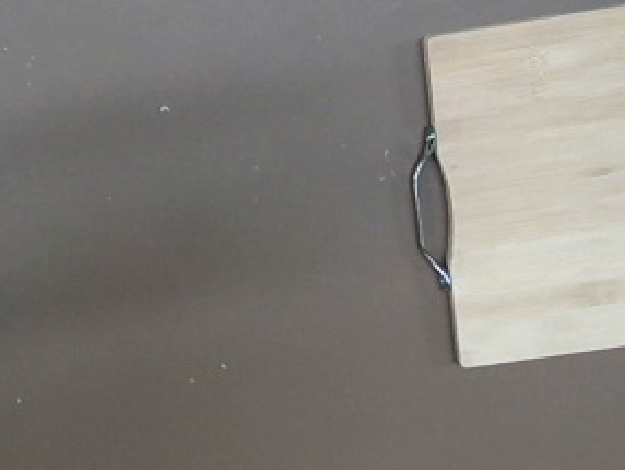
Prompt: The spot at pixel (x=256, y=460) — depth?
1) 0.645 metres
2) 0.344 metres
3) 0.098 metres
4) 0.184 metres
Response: 1

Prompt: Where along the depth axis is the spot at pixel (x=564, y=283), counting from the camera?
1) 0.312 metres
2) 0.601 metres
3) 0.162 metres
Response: 2

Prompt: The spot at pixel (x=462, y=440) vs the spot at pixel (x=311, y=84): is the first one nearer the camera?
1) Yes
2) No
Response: 2

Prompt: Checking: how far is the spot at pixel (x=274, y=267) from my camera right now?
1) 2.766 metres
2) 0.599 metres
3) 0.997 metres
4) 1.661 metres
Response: 2

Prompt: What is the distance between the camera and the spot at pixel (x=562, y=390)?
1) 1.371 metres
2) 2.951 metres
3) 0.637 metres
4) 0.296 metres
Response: 3

